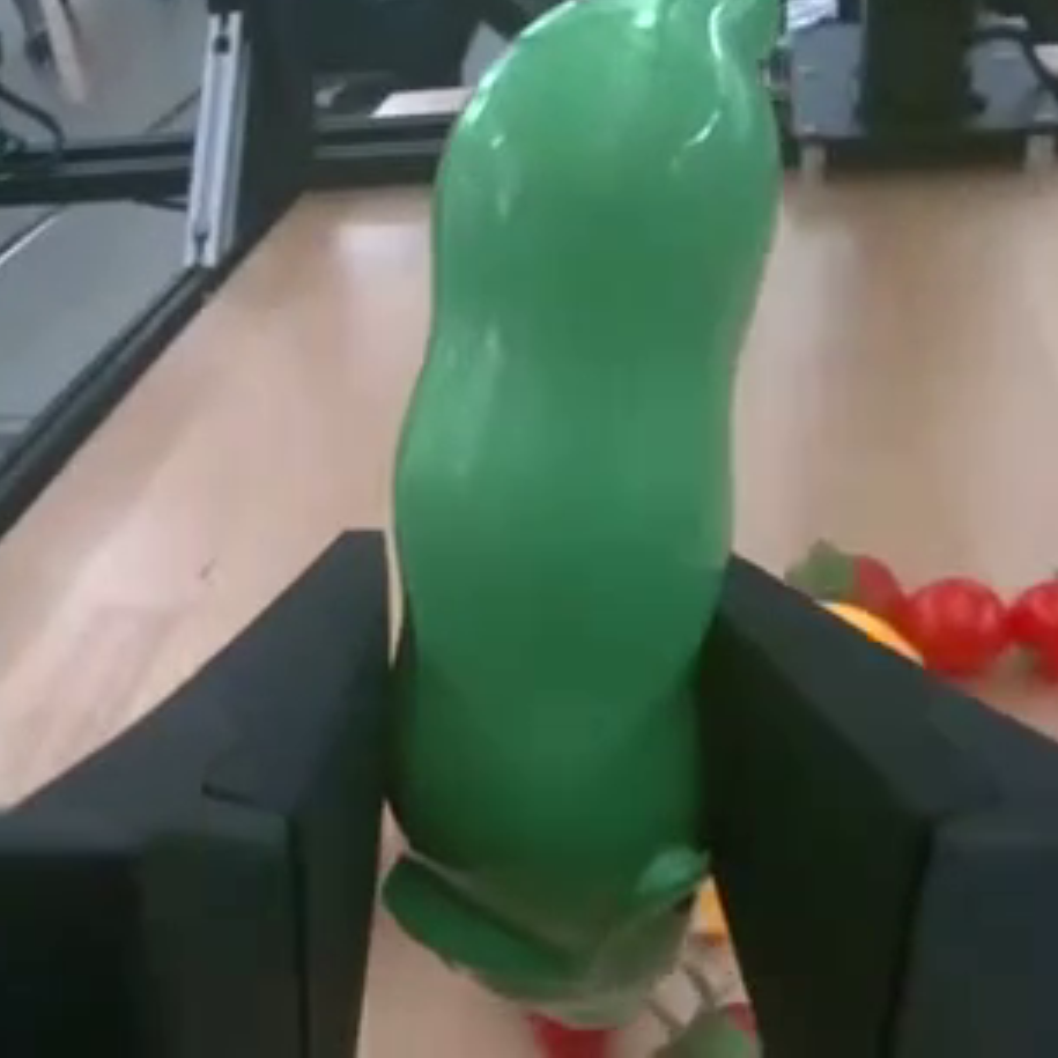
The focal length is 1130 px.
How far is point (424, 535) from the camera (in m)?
0.089
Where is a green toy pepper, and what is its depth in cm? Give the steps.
Position in the image: (605, 209)
Edges: (401, 459), (728, 494)
Size in pixels = √((728 - 401)² + (494 - 459)²) = 329 px
Physical size ≈ 2.5 cm
Depth = focal length · physical size / size in pixels = 1130 · 2.5 / 329 = 8.6 cm
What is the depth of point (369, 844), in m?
0.090
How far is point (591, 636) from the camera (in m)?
0.085
